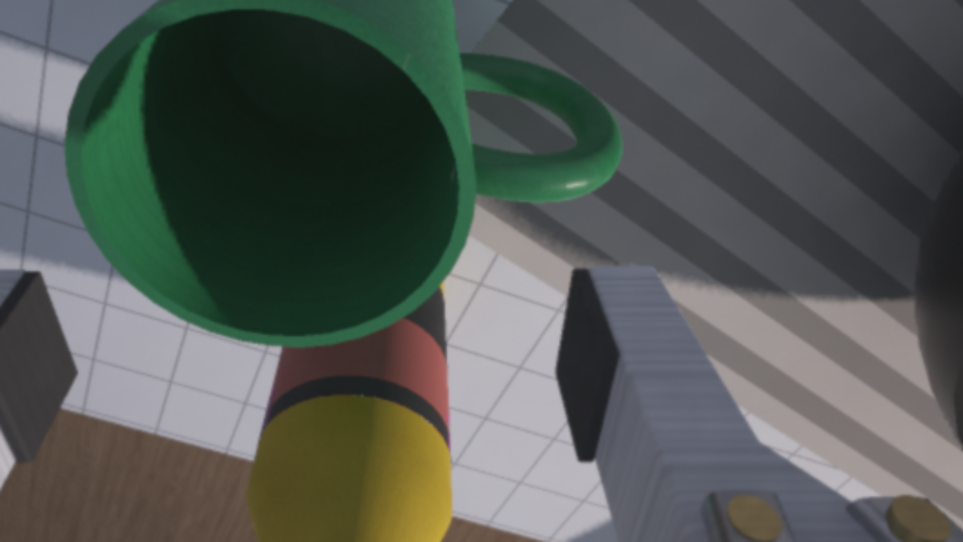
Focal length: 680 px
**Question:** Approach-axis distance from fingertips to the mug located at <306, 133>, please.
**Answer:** I'd say 11.7 centimetres.

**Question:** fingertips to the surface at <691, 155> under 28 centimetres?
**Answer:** Yes.

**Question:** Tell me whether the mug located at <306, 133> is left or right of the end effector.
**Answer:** It's left for the mug located at <306, 133>.

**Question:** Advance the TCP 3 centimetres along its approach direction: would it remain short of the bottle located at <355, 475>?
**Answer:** No.

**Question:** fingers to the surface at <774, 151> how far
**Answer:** Around 18.2 centimetres, I'd say.

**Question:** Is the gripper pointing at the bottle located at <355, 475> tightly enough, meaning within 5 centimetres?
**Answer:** No.

